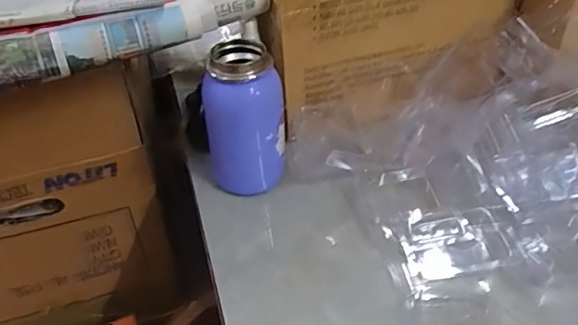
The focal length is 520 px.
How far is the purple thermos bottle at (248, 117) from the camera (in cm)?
50.9
